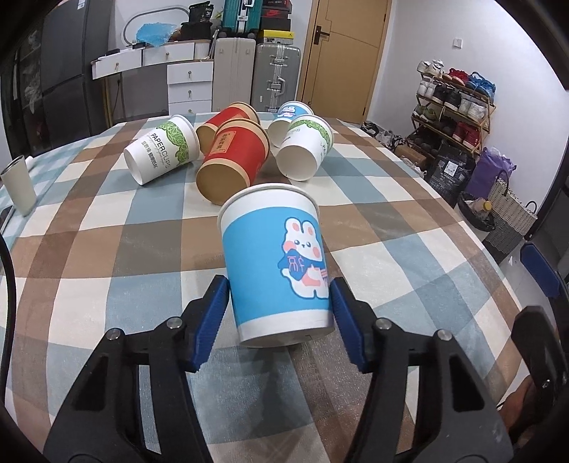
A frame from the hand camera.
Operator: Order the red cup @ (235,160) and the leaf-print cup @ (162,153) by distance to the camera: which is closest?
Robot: the red cup
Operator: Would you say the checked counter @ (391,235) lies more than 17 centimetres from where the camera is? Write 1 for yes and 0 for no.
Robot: 1
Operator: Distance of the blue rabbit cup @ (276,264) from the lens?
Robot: 10.8 centimetres
